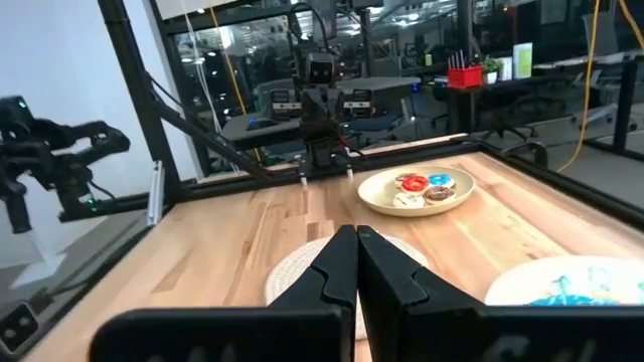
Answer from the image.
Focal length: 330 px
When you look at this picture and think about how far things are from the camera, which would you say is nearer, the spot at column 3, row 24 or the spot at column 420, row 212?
The spot at column 420, row 212

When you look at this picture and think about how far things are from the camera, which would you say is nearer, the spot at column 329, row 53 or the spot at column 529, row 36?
The spot at column 329, row 53

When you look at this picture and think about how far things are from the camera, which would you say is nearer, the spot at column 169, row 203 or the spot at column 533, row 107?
The spot at column 169, row 203

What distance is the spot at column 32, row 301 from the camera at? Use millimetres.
Approx. 403 millimeters

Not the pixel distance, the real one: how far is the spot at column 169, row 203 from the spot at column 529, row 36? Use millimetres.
Approx. 3868 millimeters

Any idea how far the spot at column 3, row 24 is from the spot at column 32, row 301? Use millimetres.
Approx. 2649 millimeters

